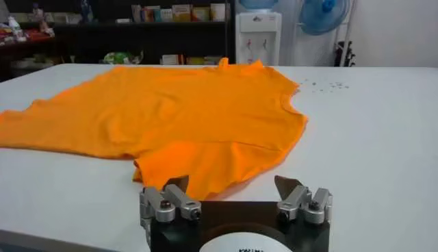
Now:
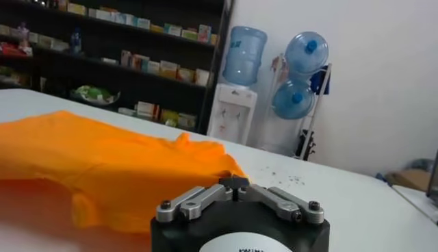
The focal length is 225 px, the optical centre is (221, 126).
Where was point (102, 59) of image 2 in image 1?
[117, 21]
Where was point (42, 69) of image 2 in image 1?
[68, 47]
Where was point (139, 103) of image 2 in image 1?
[163, 56]
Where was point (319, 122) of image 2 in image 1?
[356, 29]
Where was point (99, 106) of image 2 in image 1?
hidden
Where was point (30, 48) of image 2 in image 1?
[51, 29]
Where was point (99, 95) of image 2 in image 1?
[125, 58]
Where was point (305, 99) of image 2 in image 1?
[338, 4]
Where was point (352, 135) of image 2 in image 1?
[398, 35]
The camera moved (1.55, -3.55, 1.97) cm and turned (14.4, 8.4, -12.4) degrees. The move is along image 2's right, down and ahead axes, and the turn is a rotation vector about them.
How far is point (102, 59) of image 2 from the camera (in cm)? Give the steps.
Same point in image 1: (117, 21)
Lens distortion: small
With the camera's turn undone = (117, 21) rotated by (-14.4, -8.4, 12.4) degrees = (106, 56)
Parallax in x = 106 − 102 = 4 px, too small to triangulate
Estimated depth ≈ 187.3 cm
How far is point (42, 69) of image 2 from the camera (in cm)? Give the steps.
Same point in image 1: (68, 47)
Lens distortion: small
With the camera's turn undone = (68, 47) rotated by (-14.4, -8.4, 12.4) degrees = (45, 66)
Parallax in x = 45 − 42 = 3 px, too small to triangulate
Estimated depth ≈ 209.4 cm
